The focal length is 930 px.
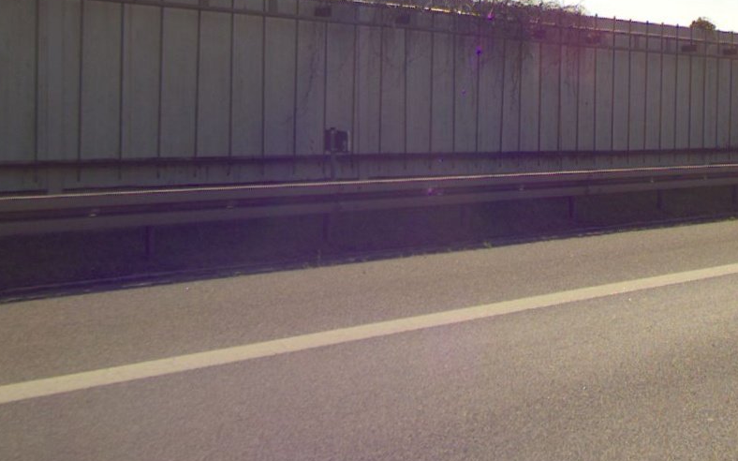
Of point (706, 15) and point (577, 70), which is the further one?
point (706, 15)

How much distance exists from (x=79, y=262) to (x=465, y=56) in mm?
6632

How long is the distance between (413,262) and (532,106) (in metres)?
5.80

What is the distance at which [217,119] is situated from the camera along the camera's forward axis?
36.8 feet

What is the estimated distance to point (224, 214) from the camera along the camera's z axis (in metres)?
9.06

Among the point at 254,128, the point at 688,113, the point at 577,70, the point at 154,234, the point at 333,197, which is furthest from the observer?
the point at 688,113

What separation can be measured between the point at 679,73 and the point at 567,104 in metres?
2.99

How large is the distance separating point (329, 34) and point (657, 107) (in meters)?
7.00

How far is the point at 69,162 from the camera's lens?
33.4 ft

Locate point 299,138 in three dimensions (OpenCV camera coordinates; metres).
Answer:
(-0.87, -1.13, 11.88)

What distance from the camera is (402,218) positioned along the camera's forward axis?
38.1 ft

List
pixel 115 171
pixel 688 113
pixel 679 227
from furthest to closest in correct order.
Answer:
pixel 688 113 > pixel 679 227 > pixel 115 171

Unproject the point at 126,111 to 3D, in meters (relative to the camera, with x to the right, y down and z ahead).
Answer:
(-2.69, -1.29, 10.56)

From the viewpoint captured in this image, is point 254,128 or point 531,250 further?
point 254,128

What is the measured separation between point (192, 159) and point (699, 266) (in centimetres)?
577

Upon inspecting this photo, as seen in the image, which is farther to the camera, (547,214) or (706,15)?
(706,15)

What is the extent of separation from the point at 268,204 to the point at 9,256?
93.6 inches

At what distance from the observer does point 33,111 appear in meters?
9.98

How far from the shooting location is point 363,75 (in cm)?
1237

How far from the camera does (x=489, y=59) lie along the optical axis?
13.7 meters

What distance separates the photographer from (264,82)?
11.5 m

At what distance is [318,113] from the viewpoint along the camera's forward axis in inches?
474

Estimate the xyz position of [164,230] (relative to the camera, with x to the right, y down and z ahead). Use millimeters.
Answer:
(-2227, -25, 10520)
